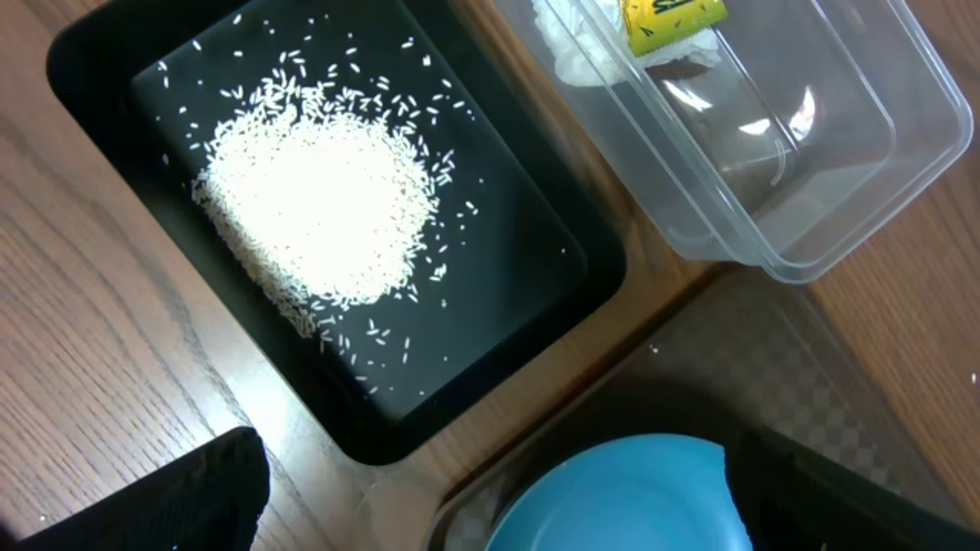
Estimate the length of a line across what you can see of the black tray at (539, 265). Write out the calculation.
Physical span ≈ 20.6 cm
Opposite edges: (201, 273), (479, 49)
Apparent span = sqrt((479 - 201)^2 + (273 - 49)^2) = 357 px
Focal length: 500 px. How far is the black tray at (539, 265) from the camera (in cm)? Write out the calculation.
Depth = focal length * physical span / apparent span = 500 * 20.6 / 357 = 28.9 cm
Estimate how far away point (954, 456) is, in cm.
35.0
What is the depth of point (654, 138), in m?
0.243
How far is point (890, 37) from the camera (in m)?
0.244
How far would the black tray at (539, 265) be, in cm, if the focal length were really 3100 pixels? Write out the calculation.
Depth = focal length * physical span / apparent span = 3100 * 20.6 / 357 = 178.9 cm
